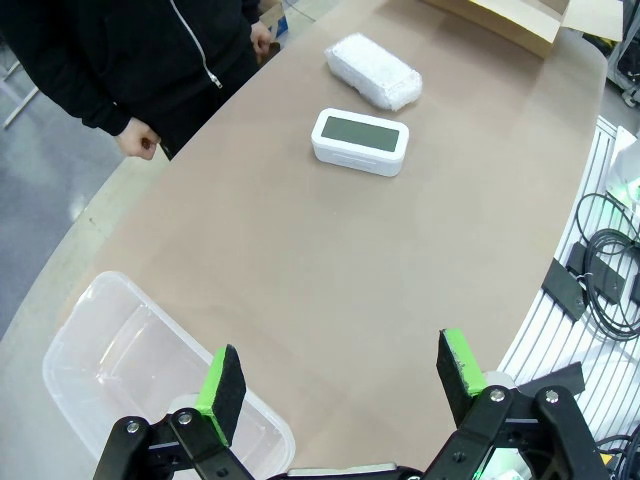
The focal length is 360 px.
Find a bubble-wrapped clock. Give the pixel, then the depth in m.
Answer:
(373,71), 0.529 m

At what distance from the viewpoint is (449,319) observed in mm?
454

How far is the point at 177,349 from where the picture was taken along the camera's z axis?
0.475 m

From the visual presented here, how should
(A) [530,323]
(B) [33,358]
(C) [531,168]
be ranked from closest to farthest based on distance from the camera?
(C) [531,168] → (A) [530,323] → (B) [33,358]

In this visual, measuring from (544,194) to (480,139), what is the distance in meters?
0.138

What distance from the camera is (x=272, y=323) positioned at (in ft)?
1.553

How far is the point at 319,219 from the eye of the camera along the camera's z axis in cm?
51.3

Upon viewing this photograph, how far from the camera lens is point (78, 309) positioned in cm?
38.7

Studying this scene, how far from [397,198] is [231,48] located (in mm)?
459

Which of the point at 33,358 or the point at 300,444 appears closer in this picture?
the point at 300,444

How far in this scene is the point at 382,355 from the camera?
1.470 ft

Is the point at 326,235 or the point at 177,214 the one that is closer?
the point at 326,235

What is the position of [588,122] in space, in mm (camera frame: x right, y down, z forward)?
(516, -233, 529)

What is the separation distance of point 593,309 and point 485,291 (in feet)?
0.996

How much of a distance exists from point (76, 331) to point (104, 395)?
0.119 meters

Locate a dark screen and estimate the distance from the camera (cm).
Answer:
(362,141), 49.6 cm

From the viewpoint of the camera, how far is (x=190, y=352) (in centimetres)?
47.2

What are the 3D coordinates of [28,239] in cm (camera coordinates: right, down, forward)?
(-166.0, -2.6, 159.0)

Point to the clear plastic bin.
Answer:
(131, 370)

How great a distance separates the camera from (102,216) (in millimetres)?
1601
